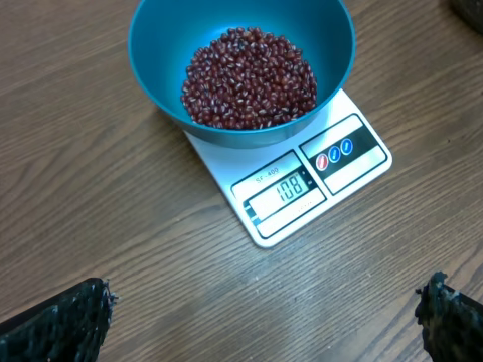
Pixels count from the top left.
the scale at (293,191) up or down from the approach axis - Down.
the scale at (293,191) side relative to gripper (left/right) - Right.
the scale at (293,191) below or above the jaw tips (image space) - Above.
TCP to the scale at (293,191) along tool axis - 18.7cm.
